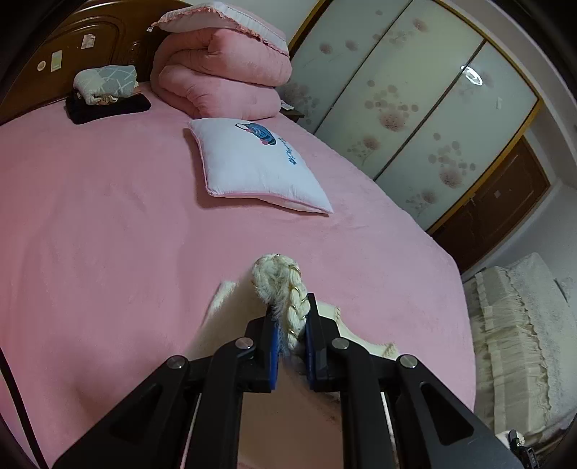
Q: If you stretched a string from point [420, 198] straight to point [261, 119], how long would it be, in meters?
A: Best guess: 1.500 meters.
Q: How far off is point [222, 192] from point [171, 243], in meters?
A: About 0.149 meters.
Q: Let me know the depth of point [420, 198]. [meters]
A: Approximately 1.694 meters.
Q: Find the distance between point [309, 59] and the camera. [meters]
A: It's roughly 1.461 meters from the lens.
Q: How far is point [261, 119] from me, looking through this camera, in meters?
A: Approximately 1.021 meters.
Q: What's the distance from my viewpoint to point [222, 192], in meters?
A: 0.440 meters or so.
